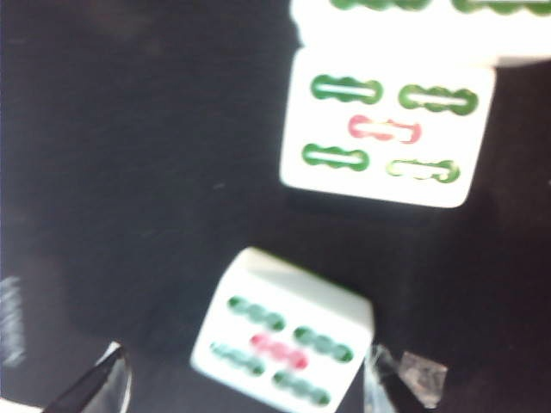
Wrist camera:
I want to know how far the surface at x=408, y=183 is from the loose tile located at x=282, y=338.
about 54 mm
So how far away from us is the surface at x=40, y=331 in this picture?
about 152 mm
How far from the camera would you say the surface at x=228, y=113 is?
about 118 mm
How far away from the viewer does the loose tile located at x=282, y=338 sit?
about 109 mm
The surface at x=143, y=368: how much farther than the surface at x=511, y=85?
about 45 mm
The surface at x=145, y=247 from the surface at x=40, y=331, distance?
about 61 mm
